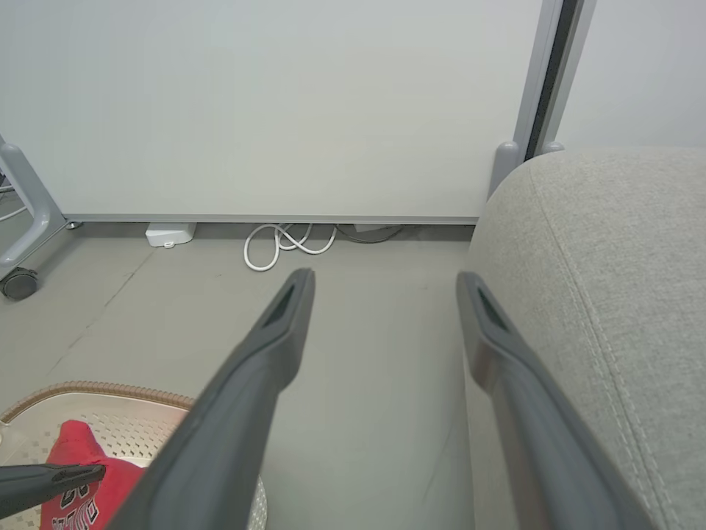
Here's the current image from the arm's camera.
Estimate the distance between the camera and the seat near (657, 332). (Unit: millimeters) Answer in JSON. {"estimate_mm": 169}
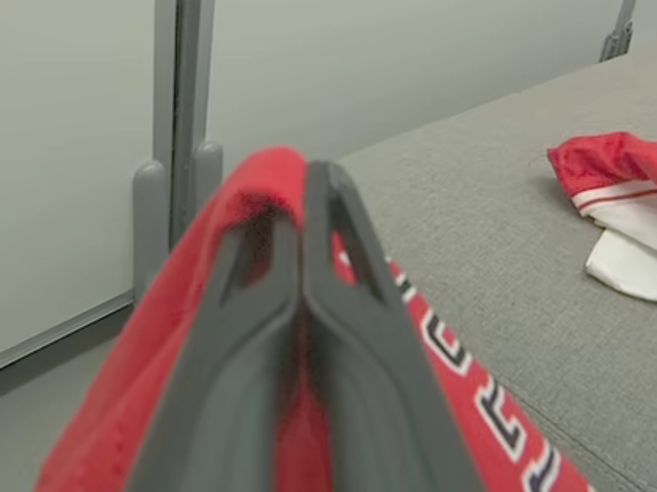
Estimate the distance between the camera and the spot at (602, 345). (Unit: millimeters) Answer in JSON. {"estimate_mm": 462}
